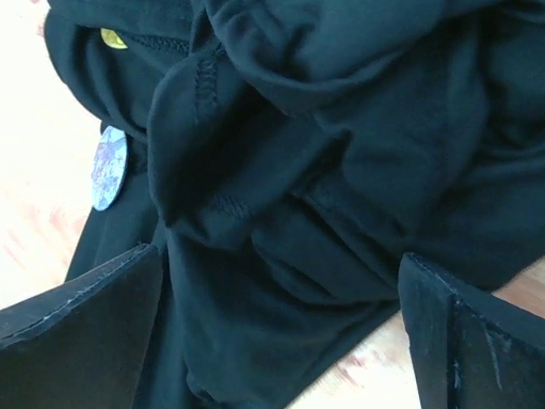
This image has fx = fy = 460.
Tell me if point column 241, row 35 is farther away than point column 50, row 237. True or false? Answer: False.
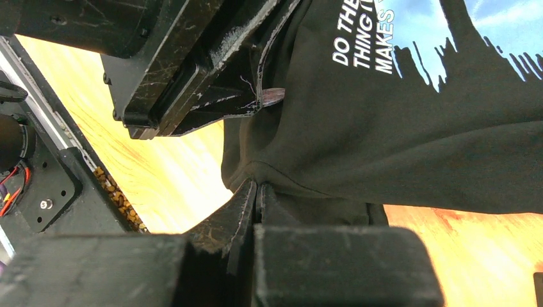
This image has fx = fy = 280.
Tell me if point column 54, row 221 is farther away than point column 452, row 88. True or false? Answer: True.
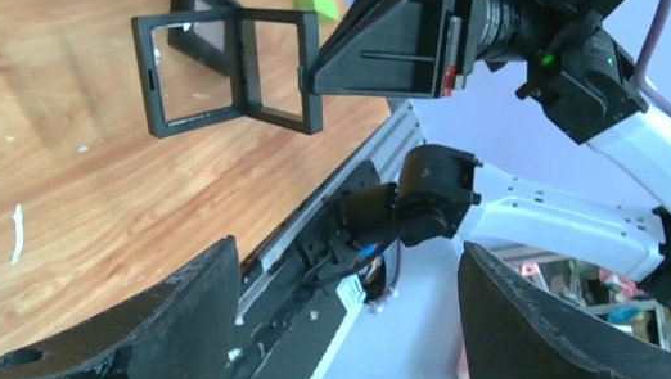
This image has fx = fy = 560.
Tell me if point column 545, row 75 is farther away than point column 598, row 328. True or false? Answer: True.
